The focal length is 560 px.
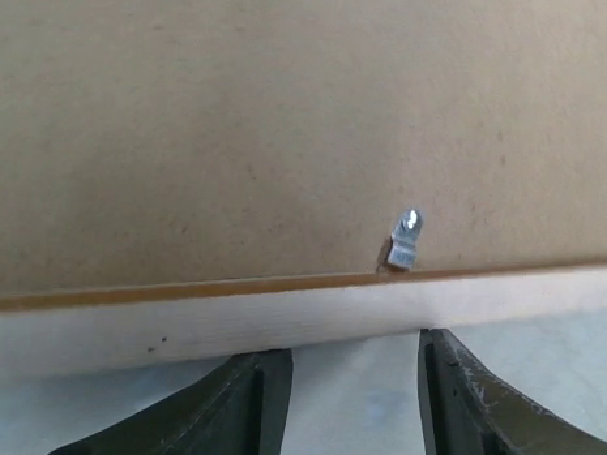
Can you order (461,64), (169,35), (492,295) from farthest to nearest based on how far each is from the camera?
1. (492,295)
2. (461,64)
3. (169,35)

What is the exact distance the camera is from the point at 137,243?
0.130 metres

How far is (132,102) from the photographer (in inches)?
4.70

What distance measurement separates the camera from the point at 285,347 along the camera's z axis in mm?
145

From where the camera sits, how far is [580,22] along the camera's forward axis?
14.7cm

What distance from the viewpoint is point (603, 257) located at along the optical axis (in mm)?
180

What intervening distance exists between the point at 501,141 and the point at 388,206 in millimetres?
38

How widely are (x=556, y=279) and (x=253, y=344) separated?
0.099m

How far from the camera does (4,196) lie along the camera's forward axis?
0.389 ft

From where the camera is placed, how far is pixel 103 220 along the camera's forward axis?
0.126 m

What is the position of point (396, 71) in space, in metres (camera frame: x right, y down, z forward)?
(0.022, -0.037, 0.133)

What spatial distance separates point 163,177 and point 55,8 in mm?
37

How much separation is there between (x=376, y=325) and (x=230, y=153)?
0.204ft

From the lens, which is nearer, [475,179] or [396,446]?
[475,179]

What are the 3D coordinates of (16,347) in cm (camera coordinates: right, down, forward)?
(-6.0, 2.5, 12.6)

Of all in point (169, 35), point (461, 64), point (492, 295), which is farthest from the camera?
point (492, 295)

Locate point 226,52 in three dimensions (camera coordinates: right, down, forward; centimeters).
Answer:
(-1.5, -3.6, 12.0)

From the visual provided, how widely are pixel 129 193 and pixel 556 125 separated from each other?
116 millimetres

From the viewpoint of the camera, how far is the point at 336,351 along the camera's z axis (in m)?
0.155

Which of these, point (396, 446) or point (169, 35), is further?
point (396, 446)

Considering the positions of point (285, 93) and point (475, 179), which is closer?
point (285, 93)

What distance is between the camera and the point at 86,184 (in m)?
0.123
